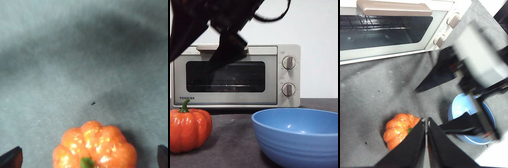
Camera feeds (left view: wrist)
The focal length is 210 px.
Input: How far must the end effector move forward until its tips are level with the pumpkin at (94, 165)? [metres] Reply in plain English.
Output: Along the tool axis, the pumpkin at (94, 165) sits beyond the tool tip by 0.050 metres.
